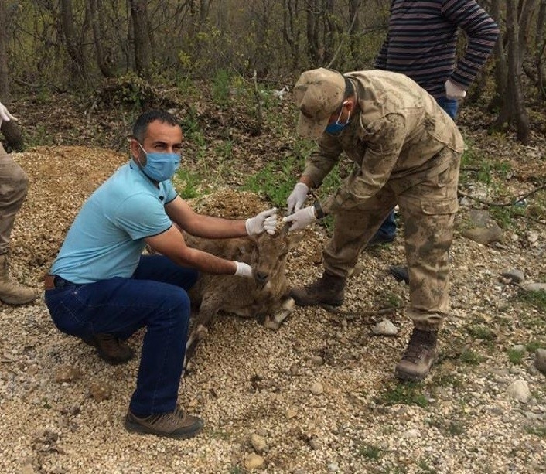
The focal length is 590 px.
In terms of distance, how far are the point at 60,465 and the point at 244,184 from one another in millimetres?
3926

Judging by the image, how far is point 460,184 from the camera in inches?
265

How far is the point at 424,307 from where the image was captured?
390 centimetres

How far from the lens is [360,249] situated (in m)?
4.41

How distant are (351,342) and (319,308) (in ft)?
1.40

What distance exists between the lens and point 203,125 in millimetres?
8094

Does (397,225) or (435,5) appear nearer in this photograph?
(435,5)

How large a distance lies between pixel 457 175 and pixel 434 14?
1.38 metres

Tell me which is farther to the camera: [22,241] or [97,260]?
[22,241]

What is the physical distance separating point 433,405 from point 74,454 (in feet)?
7.00

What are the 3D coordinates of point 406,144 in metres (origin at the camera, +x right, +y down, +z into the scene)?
(0.83, -0.58, 3.63)

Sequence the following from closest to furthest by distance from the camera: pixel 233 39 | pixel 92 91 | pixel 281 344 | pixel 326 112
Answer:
pixel 326 112 < pixel 281 344 < pixel 92 91 < pixel 233 39

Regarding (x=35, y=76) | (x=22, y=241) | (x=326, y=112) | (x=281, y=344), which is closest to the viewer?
(x=326, y=112)

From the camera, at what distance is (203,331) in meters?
4.01

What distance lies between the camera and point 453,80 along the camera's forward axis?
440 centimetres

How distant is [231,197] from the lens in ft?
18.5

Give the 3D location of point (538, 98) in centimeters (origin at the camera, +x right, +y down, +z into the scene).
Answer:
(442, -230, 973)

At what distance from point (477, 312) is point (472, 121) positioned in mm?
5239

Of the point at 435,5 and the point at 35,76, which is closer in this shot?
the point at 435,5

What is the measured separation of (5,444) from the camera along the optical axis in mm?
3225

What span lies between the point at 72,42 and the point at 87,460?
8513 mm

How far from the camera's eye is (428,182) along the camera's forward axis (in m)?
3.71

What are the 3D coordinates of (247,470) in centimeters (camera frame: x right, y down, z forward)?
(-13, 125, 314)
